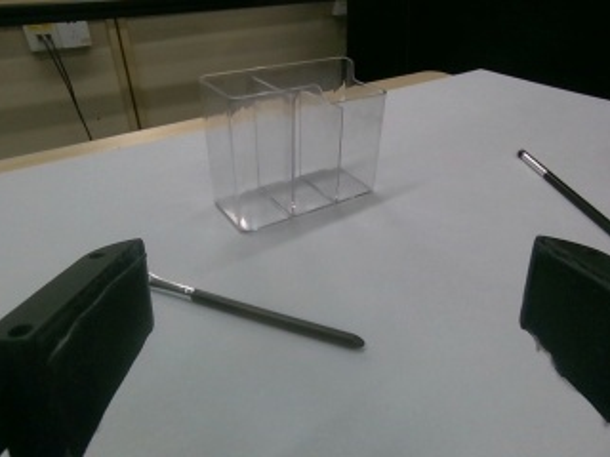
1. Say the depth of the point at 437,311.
About 24.2 cm.
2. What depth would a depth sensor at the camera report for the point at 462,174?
38.5 cm from the camera.
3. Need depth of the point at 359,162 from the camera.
32.6 cm or so.
